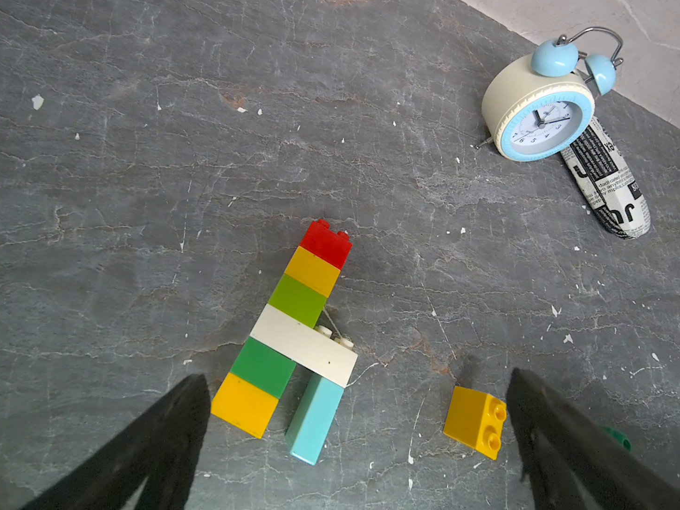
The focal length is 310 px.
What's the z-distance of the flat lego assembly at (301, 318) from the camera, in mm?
191
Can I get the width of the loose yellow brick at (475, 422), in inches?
1.5
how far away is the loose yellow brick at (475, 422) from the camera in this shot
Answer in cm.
20.3
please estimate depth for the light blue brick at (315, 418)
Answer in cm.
17.6
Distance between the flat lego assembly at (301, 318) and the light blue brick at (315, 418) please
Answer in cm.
5.2
